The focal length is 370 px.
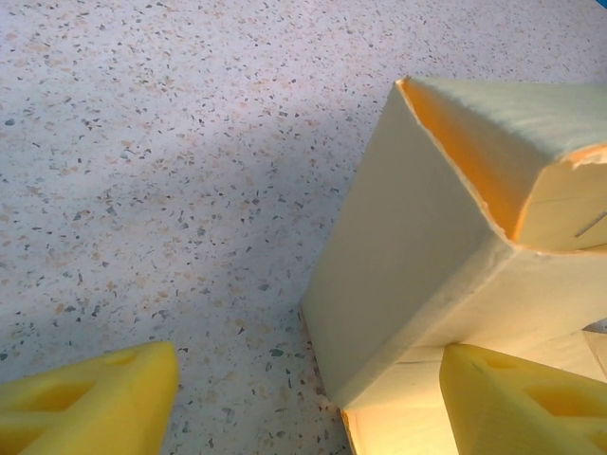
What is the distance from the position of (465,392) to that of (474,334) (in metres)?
0.016

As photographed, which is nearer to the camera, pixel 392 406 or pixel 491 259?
pixel 491 259

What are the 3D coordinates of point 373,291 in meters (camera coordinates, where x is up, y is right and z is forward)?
(-0.017, 0.018, 0.098)

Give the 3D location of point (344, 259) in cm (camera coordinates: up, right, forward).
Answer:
(-1.0, 1.3, 11.2)

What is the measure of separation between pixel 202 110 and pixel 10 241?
99mm

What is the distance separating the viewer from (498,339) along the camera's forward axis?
103mm

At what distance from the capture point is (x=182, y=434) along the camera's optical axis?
0.398 feet

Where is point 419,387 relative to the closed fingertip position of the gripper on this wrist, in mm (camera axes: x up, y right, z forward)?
(-19, 37, 28)

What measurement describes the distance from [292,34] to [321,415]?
21.6cm

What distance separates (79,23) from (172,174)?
0.099m

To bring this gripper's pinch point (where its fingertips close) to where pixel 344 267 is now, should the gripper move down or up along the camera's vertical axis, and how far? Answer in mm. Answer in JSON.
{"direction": "up", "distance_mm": 22}

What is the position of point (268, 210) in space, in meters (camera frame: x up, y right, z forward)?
(0.007, -0.016, 0.170)

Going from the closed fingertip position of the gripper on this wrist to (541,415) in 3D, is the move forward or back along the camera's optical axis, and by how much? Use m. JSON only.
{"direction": "back", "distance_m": 0.035}

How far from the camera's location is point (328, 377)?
0.133 metres

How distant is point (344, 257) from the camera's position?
11.2cm

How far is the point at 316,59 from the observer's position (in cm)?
23.0

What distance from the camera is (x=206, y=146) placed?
0.575 feet

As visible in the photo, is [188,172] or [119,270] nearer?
[119,270]

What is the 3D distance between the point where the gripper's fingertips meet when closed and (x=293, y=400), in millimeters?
53

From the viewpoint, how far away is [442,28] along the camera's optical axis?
0.977 feet

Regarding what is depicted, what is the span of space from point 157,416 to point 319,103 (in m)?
0.177

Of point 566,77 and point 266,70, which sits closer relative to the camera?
point 266,70

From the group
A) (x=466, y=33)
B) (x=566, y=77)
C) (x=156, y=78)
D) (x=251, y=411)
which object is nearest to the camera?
(x=251, y=411)

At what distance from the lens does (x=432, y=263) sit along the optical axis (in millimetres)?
75

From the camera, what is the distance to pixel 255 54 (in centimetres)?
21.5

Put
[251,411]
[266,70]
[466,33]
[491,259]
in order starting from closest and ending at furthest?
[491,259]
[251,411]
[266,70]
[466,33]

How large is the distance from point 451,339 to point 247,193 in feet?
0.363
